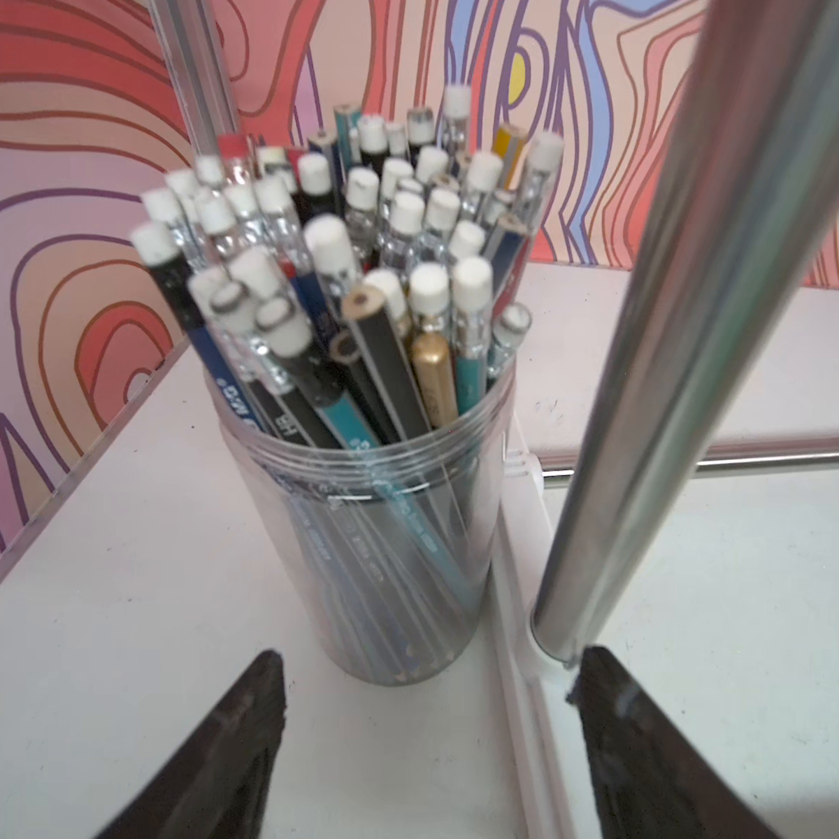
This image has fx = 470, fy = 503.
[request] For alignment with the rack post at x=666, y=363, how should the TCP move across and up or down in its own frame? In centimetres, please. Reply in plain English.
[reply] In the tool frame, pointing the fingers straight at the rack post at x=666, y=363 calls for a shift of 3.8 centimetres to the right and 6.1 centimetres up.
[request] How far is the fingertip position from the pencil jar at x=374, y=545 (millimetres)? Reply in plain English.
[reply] The separation between the fingertips and the pencil jar at x=374, y=545 measures 41 millimetres.
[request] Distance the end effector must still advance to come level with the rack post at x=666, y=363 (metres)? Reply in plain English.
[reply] The axial distance from the jaws to the rack post at x=666, y=363 is 0.009 metres.
